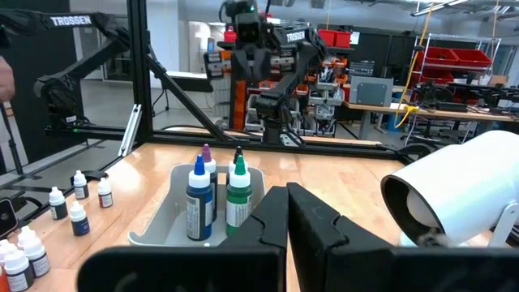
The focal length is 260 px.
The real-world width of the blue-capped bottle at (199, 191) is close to 3.2 centimetres.
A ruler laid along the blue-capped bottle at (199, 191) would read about 11.9 centimetres.
